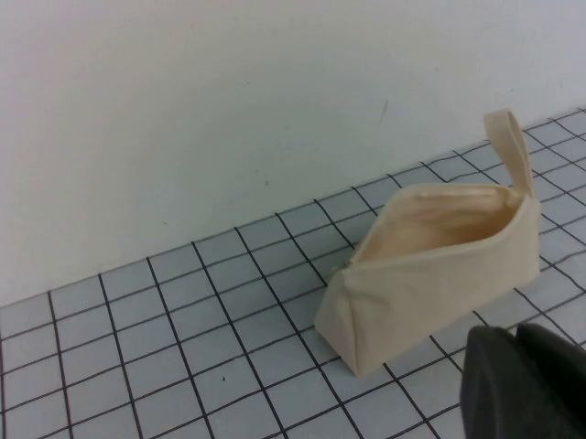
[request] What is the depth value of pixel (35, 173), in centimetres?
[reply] Depth: 48.4 cm.
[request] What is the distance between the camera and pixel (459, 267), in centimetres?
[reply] About 41.5 cm.
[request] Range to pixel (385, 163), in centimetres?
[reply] The depth is 65.7 cm.
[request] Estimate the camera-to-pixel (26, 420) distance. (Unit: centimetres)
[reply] Roughly 44.1 cm.
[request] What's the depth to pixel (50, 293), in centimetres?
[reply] 55.5 cm from the camera.
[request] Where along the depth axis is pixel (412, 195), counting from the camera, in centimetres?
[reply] The depth is 45.8 cm.
